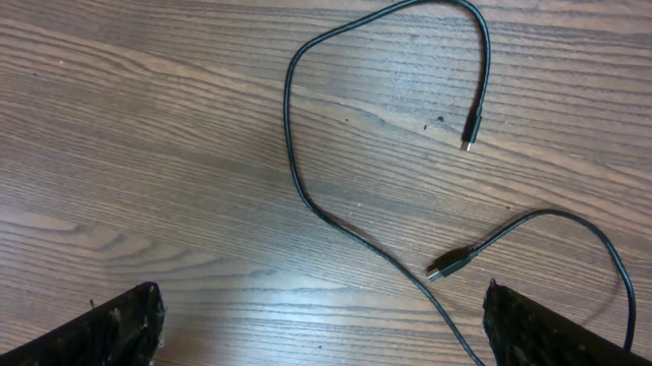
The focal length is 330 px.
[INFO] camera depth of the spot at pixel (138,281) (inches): 12
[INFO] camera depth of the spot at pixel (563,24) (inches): 10
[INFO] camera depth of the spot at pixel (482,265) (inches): 12
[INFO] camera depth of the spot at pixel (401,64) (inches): 10
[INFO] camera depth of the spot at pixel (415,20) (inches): 10
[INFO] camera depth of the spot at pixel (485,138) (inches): 11
